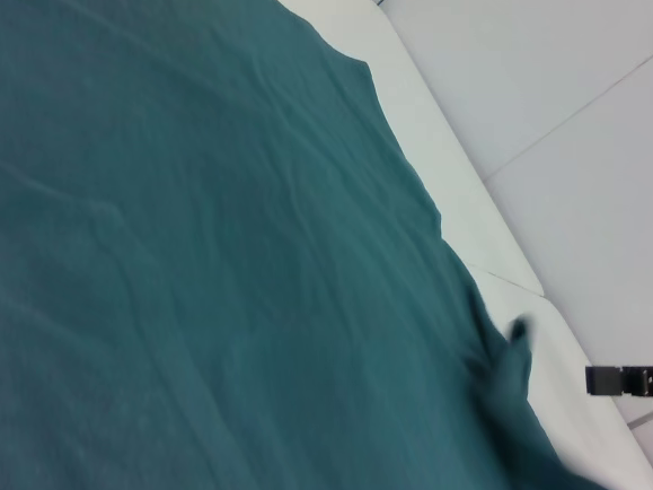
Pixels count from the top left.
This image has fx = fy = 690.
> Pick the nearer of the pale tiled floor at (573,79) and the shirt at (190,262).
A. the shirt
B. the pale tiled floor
A. the shirt
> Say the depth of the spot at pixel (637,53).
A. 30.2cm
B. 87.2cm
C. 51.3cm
B. 87.2cm
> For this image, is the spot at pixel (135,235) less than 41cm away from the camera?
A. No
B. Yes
B. Yes
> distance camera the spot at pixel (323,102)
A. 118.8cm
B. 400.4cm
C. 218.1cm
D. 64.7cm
D. 64.7cm
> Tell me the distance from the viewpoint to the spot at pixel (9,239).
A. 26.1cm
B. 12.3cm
A. 26.1cm
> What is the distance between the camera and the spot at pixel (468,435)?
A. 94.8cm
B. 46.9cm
B. 46.9cm
